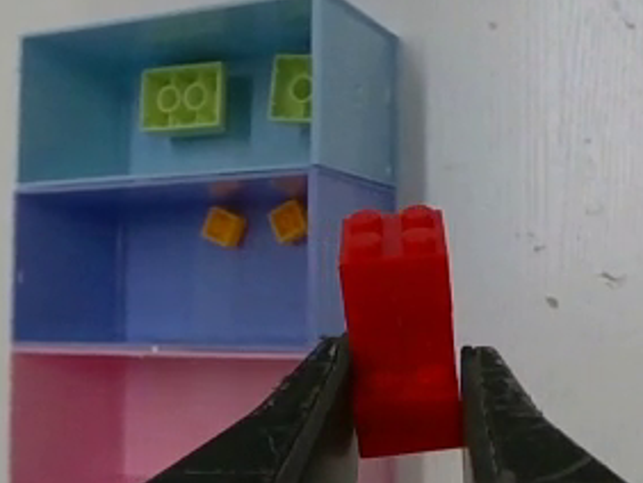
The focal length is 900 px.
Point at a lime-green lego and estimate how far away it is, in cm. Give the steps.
Position in the image: (185, 96)
Endpoints: (183, 67), (183, 133)
Apparent size = 133 - 67 = 66 px
Actual size ≈ 3.3 cm
Depth = focal length * actual size / apparent size = 900 * 3.3 / 66 = 45.0 cm
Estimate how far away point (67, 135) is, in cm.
44.5
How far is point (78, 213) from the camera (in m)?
0.452
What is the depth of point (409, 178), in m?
0.421
